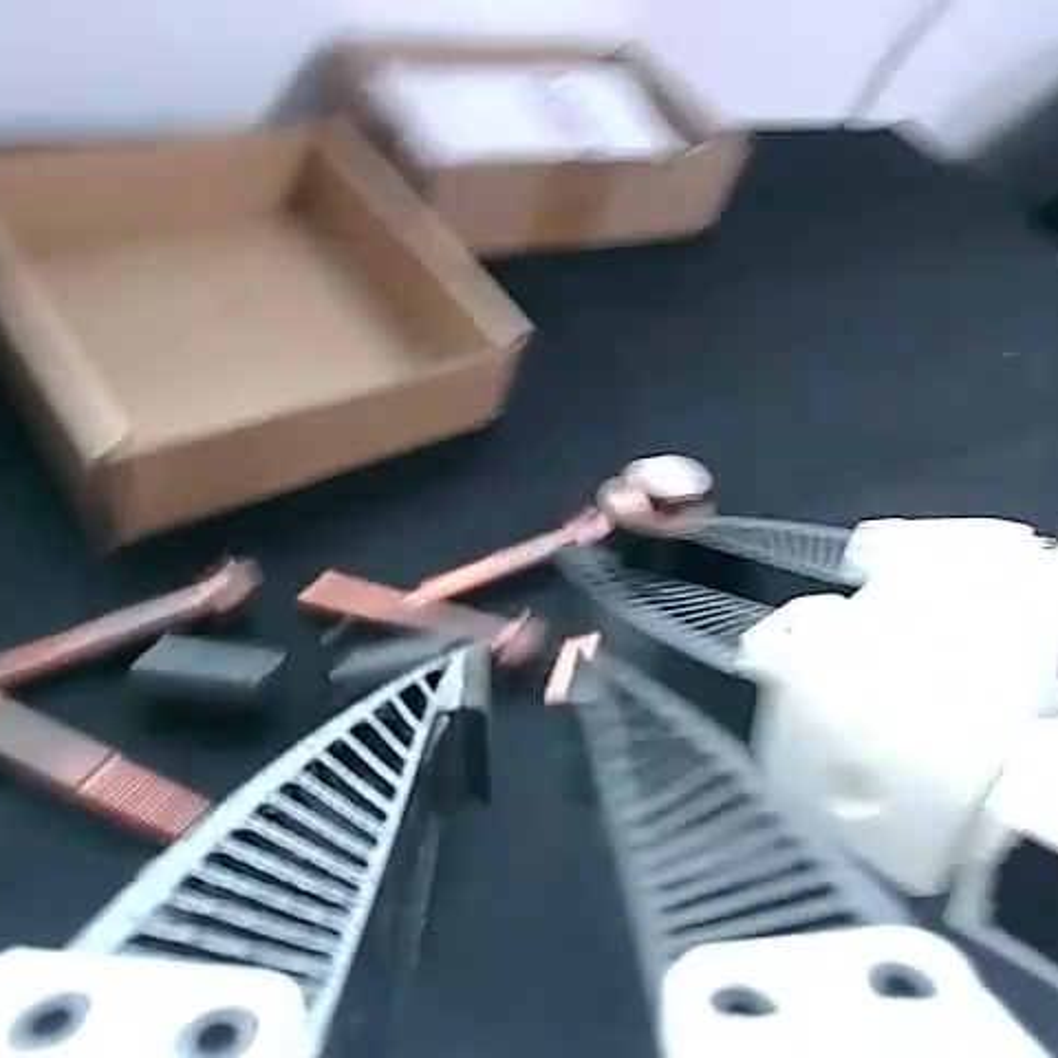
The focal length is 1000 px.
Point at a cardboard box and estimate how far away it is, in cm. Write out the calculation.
Pixel: (234, 320)
Edge pixels: (1, 362), (436, 218)
Size in the image = √((436 − 1)² + (362 − 218)²) = 458 px
True size ≈ 16.7 cm
Depth = focal length × true size ÷ size in the image = 1000 × 16.7 ÷ 458 = 36.5 cm
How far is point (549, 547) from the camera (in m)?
0.349
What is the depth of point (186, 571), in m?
0.309
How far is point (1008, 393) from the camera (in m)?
0.554
